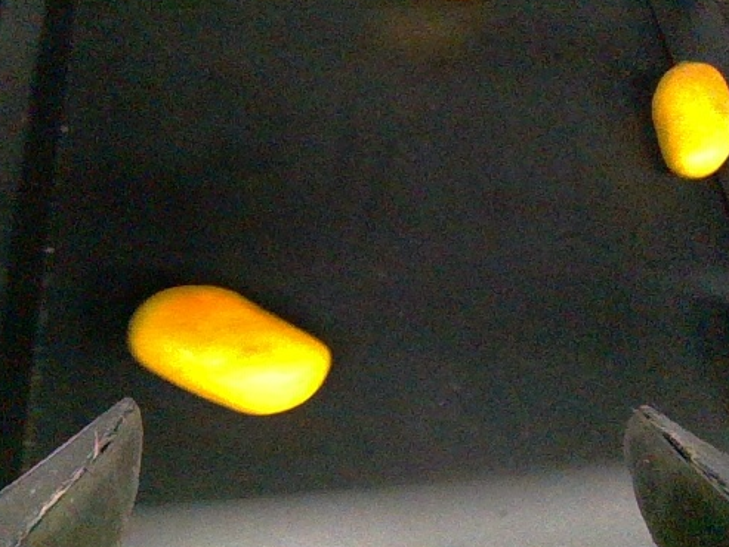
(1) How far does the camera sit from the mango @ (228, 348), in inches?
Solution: The camera is 12.9 inches from the mango @ (228, 348).
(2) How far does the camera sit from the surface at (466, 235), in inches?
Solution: The camera is 18.3 inches from the surface at (466, 235).
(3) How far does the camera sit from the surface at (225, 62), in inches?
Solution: The camera is 18.8 inches from the surface at (225, 62).
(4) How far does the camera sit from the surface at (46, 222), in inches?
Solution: The camera is 14.7 inches from the surface at (46, 222).
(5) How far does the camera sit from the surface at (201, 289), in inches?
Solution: The camera is 13.9 inches from the surface at (201, 289).
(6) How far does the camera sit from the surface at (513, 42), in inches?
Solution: The camera is 22.3 inches from the surface at (513, 42).
